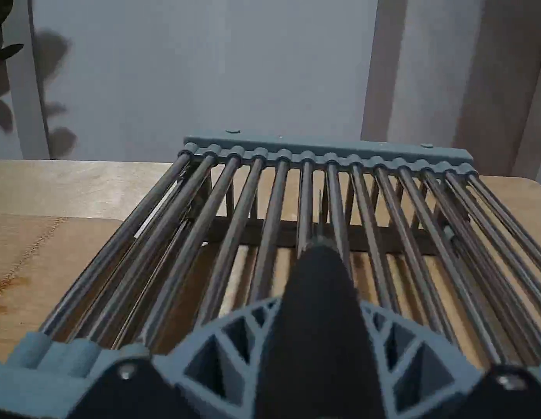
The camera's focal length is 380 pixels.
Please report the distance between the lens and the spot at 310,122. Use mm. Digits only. 1379
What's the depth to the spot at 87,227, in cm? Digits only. 29.8
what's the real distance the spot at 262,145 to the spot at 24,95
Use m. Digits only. 1.569
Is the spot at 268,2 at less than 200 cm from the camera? Yes
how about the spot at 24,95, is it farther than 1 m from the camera Yes
